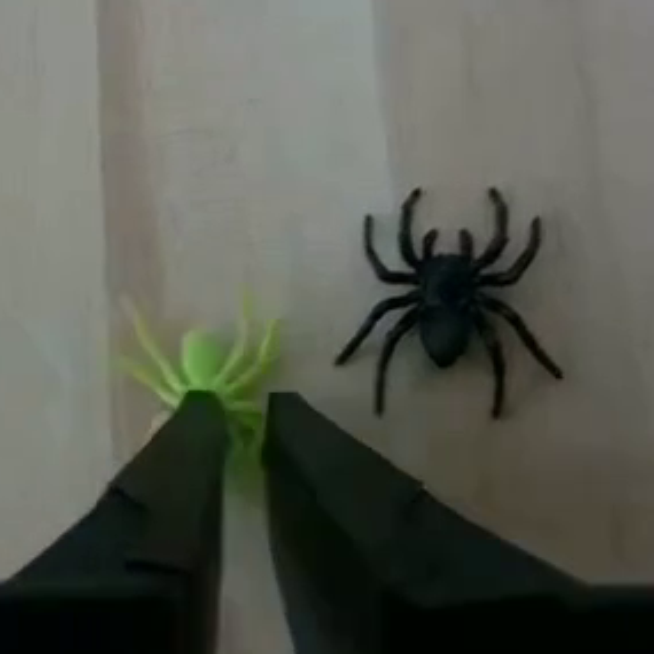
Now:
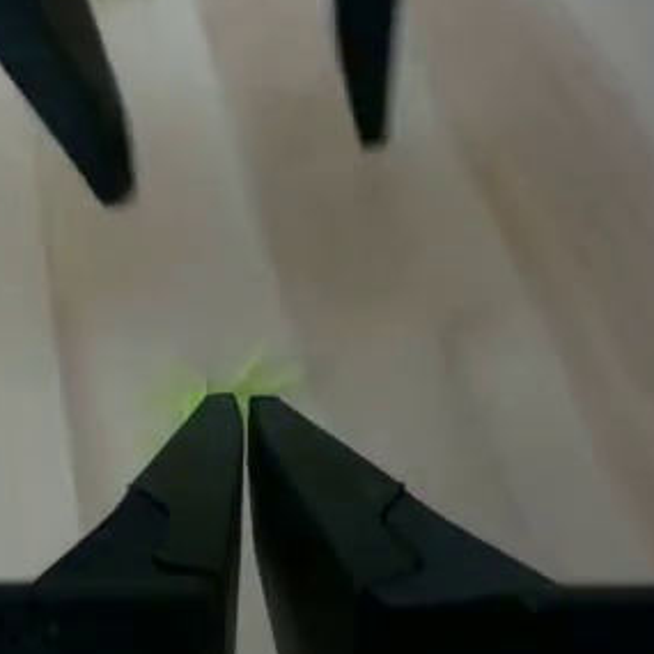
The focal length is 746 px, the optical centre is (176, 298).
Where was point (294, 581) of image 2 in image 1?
on the gripper
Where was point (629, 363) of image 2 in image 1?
out of view
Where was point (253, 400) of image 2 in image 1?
on the gripper
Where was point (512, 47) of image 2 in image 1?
out of view
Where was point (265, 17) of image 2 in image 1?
out of view
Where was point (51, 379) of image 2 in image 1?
out of view
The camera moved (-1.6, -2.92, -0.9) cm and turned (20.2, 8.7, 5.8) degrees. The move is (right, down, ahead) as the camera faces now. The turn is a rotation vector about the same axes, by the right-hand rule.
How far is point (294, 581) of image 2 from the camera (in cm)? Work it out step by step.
Same point in image 1: it moves with the camera, so can't triangulate
Estimated depth: about 7.9 cm
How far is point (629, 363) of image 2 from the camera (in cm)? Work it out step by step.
Same point in image 1: out of view, so can't triangulate
Estimated depth: about 12.9 cm
